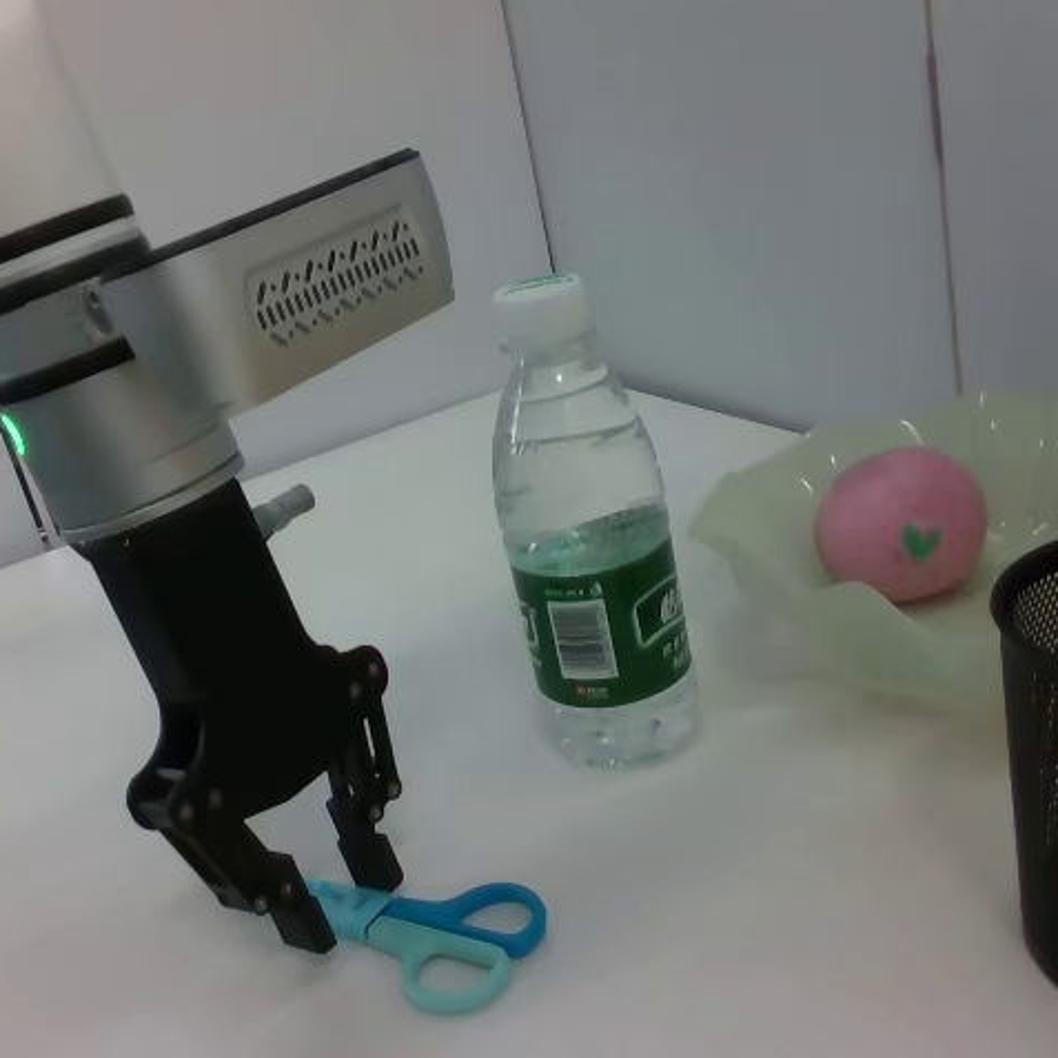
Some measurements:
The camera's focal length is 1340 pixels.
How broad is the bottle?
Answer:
6 centimeters
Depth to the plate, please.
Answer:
54 centimeters
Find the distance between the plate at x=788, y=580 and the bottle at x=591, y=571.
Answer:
12 centimeters
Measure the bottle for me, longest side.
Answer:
18 centimeters
